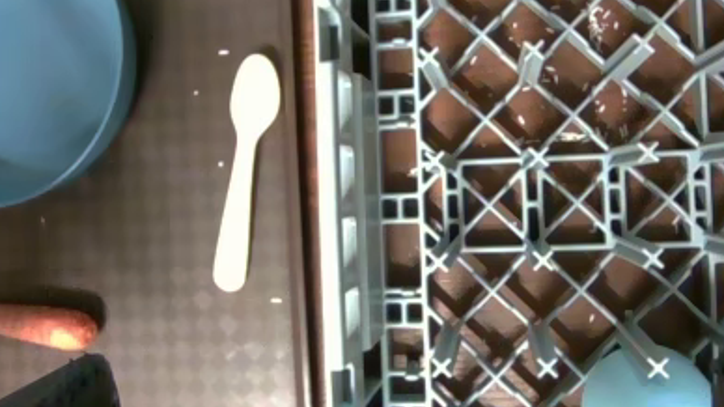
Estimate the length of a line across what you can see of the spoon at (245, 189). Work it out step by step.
Real span ≈ 16.1 cm
Edge pixels: (235, 291), (259, 55)
Apparent span = √((259 - 235)² + (291 - 55)²) = 237 px
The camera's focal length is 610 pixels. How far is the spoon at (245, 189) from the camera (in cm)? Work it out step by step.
Depth = focal length · real span / apparent span = 610 · 16.1 / 237 = 41.4 cm
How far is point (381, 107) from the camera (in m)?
0.398
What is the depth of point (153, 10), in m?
0.433
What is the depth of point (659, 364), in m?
0.290
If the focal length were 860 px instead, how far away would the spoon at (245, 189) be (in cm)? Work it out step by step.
Depth = focal length · real span / apparent span = 860 · 16.1 / 237 = 58.4 cm
